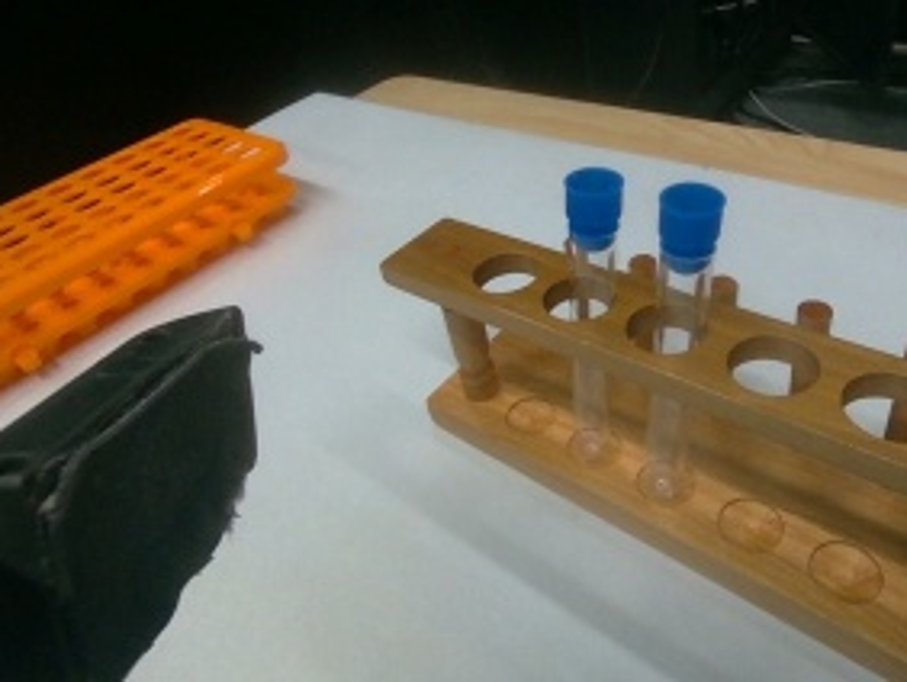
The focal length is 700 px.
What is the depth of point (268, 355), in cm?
35.6
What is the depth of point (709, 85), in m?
1.729
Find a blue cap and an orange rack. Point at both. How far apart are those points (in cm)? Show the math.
Blue cap: pixel (593, 184), depth ~ 18.7 cm
Orange rack: pixel (8, 287), depth ~ 35.7 cm
Difference in the image plane ~ 28.4 cm
Depth difference = 35.7 - 18.7 = 17.0 cm
Total distance = sqrt(difference in the image plane**2 + depth difference**2) = sqrt(28.4**2 + 17.0**2) = 33.1 cm
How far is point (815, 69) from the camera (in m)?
2.022
